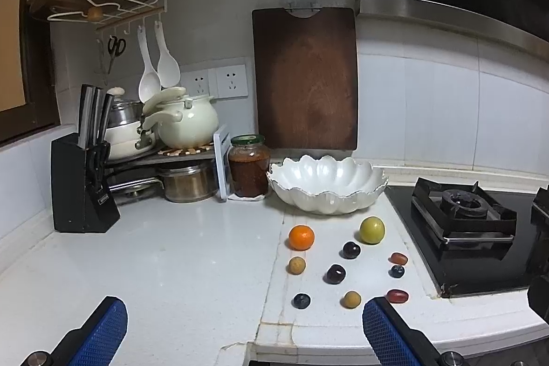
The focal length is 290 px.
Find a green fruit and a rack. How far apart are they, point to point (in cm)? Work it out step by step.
Green fruit: at (372, 230), depth: about 46.3 cm
Rack: at (192, 156), depth: about 64.4 cm
Difference across the image: about 37.8 cm
Depth difference = 64.4 - 46.3 = 18.1 cm
Total distance = sqrt(difference across the image^2 + depth difference^2) = sqrt(37.8^2 + 18.1^2) = 41.9 cm
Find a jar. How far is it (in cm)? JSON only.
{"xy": [249, 166], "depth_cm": 66.4}
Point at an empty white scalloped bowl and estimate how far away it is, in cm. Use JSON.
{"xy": [326, 183], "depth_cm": 73.1}
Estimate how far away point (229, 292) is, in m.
0.402
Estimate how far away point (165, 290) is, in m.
0.413
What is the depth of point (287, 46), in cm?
63.3
